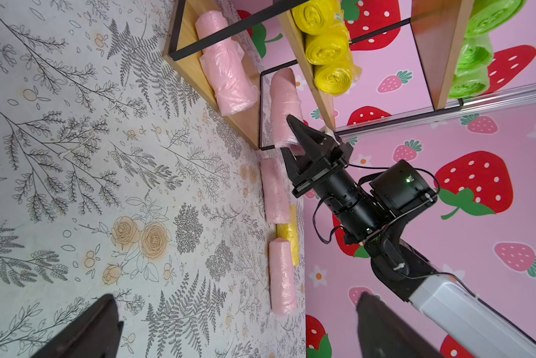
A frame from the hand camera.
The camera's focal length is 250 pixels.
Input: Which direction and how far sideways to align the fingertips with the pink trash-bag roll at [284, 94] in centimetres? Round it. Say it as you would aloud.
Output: right: seven centimetres
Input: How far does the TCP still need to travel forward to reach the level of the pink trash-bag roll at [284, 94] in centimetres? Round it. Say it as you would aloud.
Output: thirty-six centimetres
